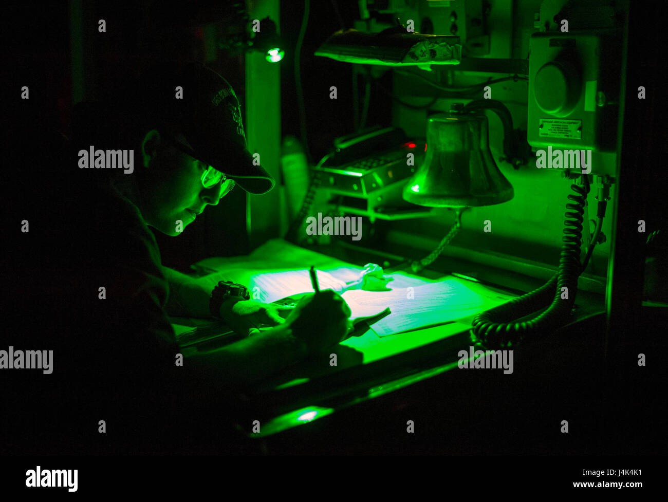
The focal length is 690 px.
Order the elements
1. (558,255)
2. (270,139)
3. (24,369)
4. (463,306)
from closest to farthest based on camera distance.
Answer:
(24,369)
(463,306)
(558,255)
(270,139)

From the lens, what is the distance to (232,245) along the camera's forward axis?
200 cm

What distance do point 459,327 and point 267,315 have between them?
0.38 m

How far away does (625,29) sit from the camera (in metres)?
1.15

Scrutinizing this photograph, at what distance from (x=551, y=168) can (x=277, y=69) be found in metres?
0.86

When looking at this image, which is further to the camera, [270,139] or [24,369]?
[270,139]

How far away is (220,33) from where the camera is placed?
6.22 feet

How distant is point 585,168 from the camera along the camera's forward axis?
57.1 inches

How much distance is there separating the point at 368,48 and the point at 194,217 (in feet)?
1.93

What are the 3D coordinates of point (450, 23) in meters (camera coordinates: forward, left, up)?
(1.85, -0.31, 0.61)

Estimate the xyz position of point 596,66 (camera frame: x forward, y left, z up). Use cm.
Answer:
(136, -52, 36)

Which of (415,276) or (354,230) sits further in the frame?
(354,230)

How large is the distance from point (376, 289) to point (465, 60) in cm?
69

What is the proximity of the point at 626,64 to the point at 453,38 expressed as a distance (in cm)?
48

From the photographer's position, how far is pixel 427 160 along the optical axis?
63.8 inches

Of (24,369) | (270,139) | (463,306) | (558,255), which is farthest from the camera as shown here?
(270,139)

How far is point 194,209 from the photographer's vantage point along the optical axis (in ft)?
4.51

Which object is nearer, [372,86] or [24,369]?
[24,369]

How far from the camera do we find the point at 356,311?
1442 millimetres

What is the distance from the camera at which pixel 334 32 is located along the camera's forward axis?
6.89ft

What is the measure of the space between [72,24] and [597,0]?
4.17ft

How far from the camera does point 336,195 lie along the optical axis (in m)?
2.05

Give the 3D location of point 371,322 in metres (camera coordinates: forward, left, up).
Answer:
(1.33, -0.07, -0.14)
